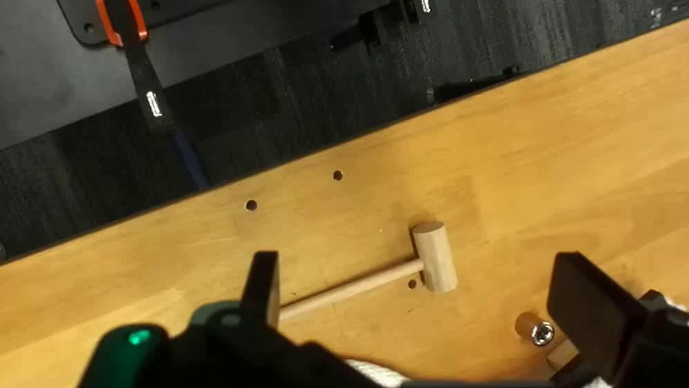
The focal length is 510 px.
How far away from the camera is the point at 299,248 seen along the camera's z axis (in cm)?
44.7

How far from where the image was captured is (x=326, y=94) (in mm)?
1311

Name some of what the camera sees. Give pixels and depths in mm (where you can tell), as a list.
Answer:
- small metal cylinder (534, 330): 507 mm
- wooden mallet (436, 258): 463 mm
- rope (376, 373)

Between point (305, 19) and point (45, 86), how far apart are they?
0.690 ft

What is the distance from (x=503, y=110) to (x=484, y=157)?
0.152ft

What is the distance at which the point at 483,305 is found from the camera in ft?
1.679

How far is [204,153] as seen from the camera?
1.244 m

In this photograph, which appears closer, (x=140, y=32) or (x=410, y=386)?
(x=410, y=386)

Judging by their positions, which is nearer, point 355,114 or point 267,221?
point 267,221

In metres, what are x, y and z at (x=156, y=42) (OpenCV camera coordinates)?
(-0.149, -0.119, 0.402)

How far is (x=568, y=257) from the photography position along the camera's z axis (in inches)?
6.07

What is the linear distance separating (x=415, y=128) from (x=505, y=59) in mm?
1094

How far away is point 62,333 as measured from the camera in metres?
0.399

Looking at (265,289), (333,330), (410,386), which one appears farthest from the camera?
(333,330)

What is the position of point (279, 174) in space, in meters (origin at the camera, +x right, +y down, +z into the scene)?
(-0.056, -0.016, 0.434)

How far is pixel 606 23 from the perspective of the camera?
1515 mm

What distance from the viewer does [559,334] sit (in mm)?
541

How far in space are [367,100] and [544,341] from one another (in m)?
0.931
